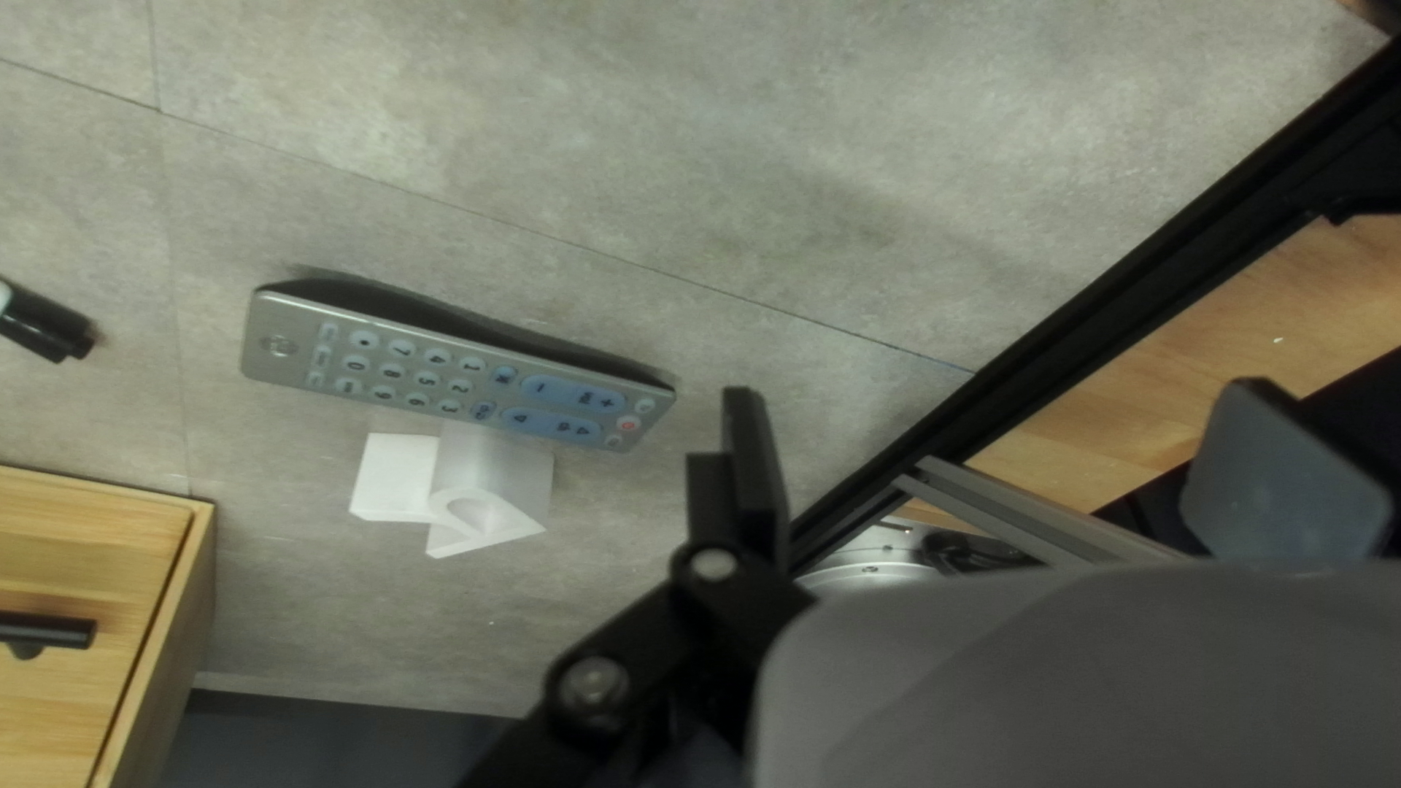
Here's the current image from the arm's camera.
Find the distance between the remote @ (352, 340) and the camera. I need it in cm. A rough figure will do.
~26 cm
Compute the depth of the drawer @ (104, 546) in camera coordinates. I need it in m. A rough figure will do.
~0.37 m
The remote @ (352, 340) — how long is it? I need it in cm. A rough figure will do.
~15 cm
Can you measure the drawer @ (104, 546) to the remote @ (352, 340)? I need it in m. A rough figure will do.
~0.21 m
